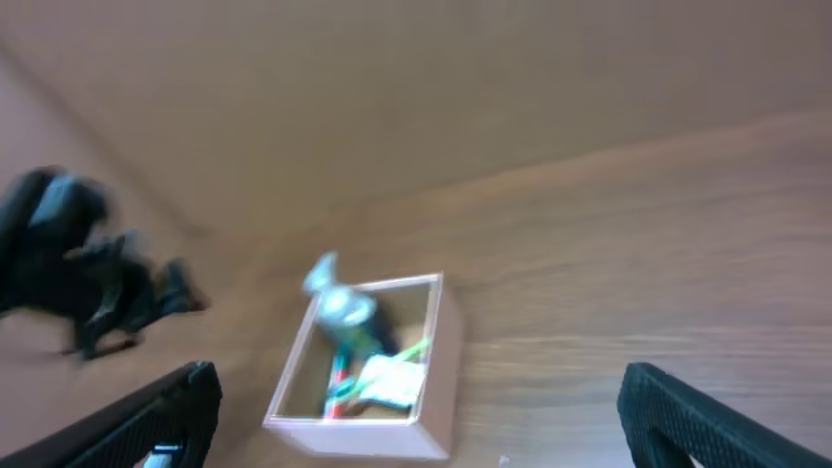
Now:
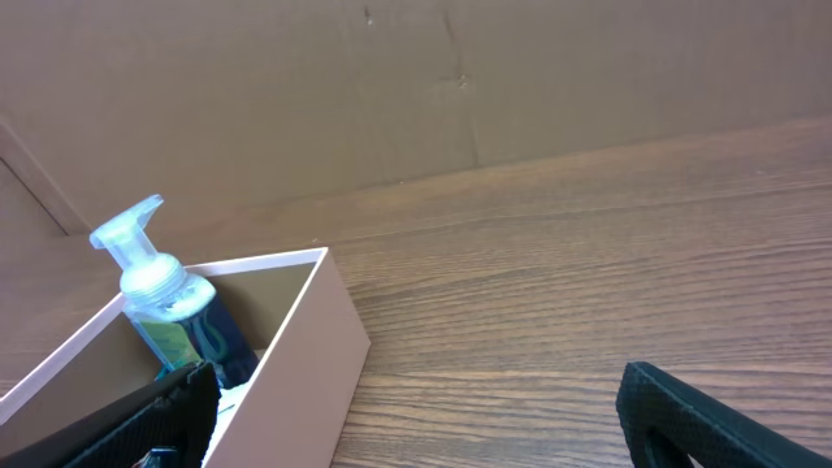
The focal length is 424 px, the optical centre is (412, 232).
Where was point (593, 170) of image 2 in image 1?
[611, 170]
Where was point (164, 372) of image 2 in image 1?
[340, 352]
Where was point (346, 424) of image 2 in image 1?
[460, 373]
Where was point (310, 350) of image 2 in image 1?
[440, 339]
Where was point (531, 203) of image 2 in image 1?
[563, 203]
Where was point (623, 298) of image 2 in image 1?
[625, 285]
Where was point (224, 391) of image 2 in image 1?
[385, 359]
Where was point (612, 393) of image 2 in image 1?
[614, 348]
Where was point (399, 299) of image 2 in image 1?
[476, 288]
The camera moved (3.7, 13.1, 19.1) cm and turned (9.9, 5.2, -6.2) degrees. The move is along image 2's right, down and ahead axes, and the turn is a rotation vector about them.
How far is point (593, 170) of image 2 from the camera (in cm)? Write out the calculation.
Match in image 1: (611, 170)
Lens distortion: small
Corrected for the turn = (611, 170) rotated by (-9.9, -5.2, 6.2) degrees = (566, 263)
Disparity in y = 263 − 170 = 93 px
Pixels from centre = 263 − 232 = 31 px
Depth = (focal length × move down − pixels from centre × move ahead) / disparity = (424 × 13.1 − 31 × 19.1) / 93 = (5554.4 − 592.1) / 93 = 4962.3 / 93 = 53.4 cm
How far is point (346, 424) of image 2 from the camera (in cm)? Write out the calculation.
Match in image 1: (460, 373)
Lens distortion: small
Corrected for the turn = (460, 373) rotated by (-9.9, -5.2, 6.2) degrees = (403, 462)
Disparity in x = 403 − 346 = 57 px
Pixels from centre = 403 − 412 = -9 px
Depth = (focal length × move right − pixels from centre × move ahead) / disparity = (424 × 3.7 − (-9) × 19.1) / 57 = (1568.8 − (-171.9)) / 57 = 1740.7 / 57 = 30.5 cm
